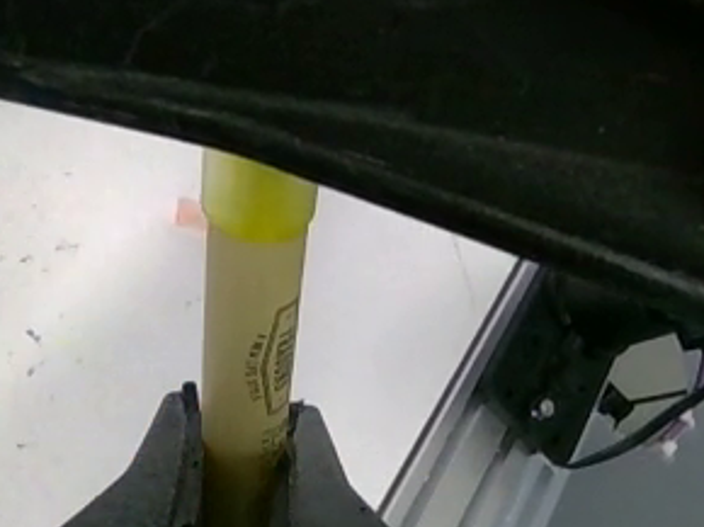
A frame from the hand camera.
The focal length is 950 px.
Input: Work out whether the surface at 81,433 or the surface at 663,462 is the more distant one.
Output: The surface at 663,462
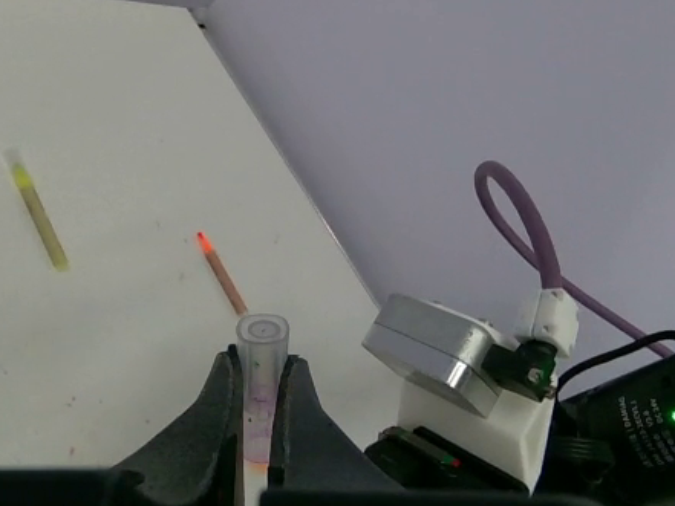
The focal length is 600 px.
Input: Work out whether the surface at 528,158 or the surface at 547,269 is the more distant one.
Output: The surface at 528,158
